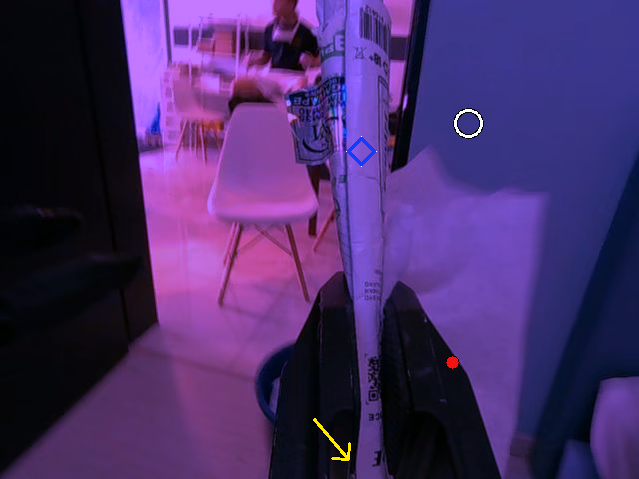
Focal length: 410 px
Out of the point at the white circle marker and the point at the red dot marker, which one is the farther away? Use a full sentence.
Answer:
Between the point at the red dot marker and the point at the white circle marker, the one that lies farther from the camera is the point at the white circle marker.
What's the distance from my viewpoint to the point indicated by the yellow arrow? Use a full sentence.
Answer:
In this image, the depth of the point indicated by the yellow arrow is roughly 0.067 metres.
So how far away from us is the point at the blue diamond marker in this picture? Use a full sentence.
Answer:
The point at the blue diamond marker has a depth from the camera of 0.089 metres.
